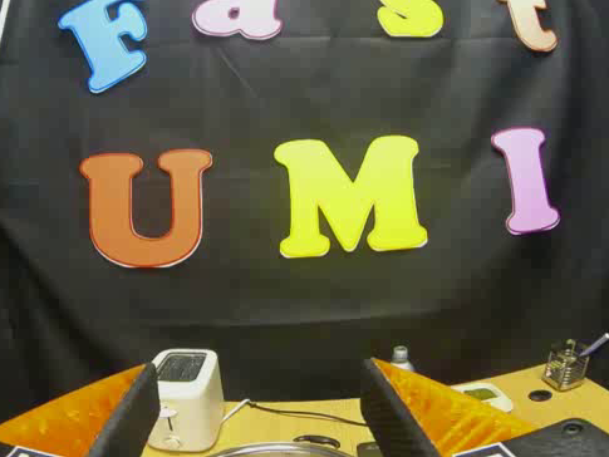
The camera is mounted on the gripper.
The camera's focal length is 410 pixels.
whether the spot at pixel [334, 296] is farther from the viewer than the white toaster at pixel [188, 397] yes
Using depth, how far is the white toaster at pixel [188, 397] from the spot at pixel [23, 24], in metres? Close to 1.159 metres.
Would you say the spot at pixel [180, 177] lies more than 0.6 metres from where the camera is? yes
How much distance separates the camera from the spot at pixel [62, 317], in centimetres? I'd estimate 81.6 centimetres.
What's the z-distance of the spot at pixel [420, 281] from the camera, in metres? Roughly 0.911 metres from the viewpoint.
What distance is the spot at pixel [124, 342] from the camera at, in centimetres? The camera is 84.4 centimetres from the spot at pixel [124, 342].
